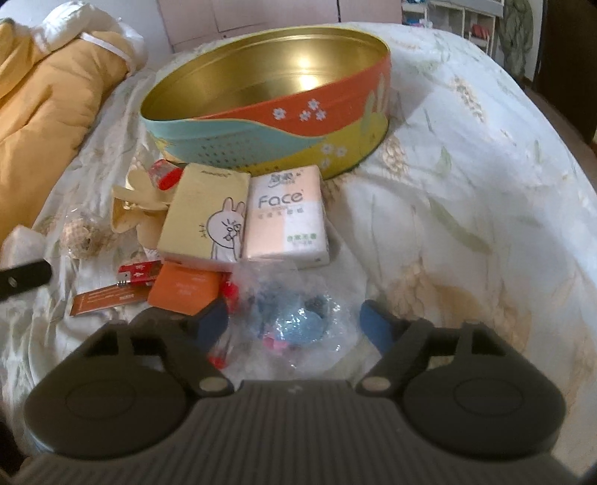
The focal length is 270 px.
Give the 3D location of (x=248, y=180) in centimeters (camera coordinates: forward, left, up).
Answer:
(20.0, 3.4, 4.2)

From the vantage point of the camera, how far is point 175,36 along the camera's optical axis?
148.2cm

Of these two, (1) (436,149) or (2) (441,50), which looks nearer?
(1) (436,149)

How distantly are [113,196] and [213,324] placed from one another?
0.148 metres

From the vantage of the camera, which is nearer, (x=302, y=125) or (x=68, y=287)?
(x=302, y=125)

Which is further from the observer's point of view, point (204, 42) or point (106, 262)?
point (204, 42)

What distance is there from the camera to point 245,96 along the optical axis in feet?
1.181

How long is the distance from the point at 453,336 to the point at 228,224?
14.3cm

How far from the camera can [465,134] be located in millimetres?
231

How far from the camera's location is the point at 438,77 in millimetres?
300

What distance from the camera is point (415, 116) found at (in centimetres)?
26.3

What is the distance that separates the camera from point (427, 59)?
0.333 meters

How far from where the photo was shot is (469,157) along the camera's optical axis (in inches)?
8.35

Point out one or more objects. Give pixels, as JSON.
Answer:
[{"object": "crinkled clear bag", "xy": [295, 321]}]

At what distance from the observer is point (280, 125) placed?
0.180m

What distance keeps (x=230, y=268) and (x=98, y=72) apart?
0.643 metres

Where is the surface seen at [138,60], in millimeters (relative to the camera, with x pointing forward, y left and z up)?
(592, 457, 513)

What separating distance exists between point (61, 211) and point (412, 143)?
1.436 ft
